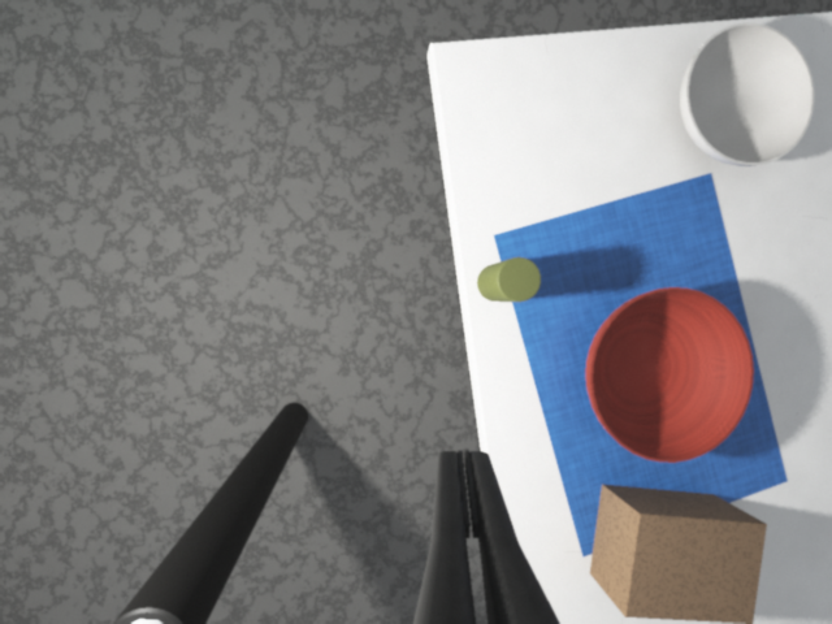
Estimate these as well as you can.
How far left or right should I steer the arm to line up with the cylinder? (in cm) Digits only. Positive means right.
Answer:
6.7
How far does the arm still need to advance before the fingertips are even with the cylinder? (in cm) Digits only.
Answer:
29.8
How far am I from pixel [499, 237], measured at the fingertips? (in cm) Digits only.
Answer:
40.2
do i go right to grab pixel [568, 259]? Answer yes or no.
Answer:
Yes.
